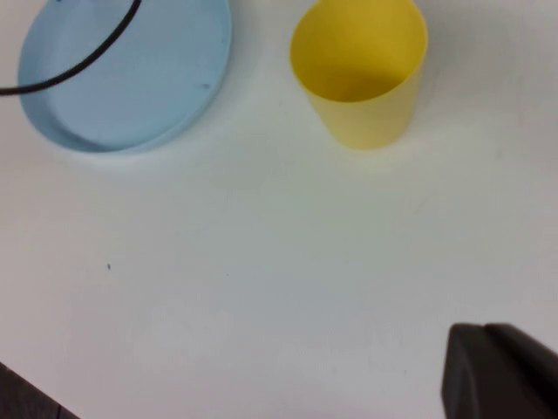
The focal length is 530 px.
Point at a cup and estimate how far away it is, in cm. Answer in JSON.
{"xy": [359, 71], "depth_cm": 36.3}
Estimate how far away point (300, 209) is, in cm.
36.4
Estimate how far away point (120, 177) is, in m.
0.407
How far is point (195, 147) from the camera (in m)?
0.398
